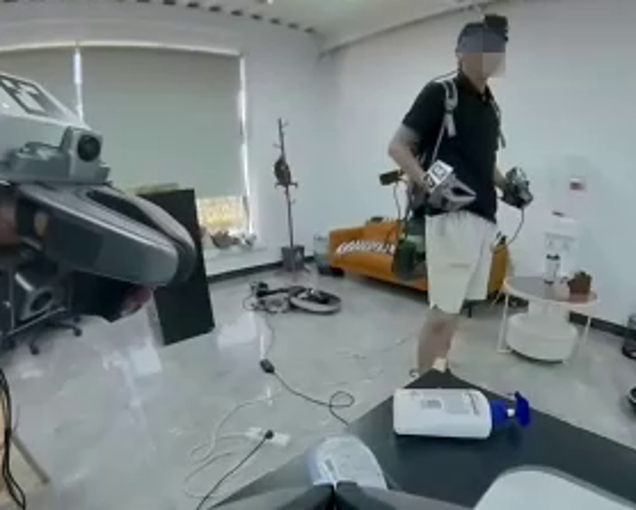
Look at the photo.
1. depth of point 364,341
2.23 m
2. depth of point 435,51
3.07 m
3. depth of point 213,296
3.25 m
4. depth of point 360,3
3.25 m
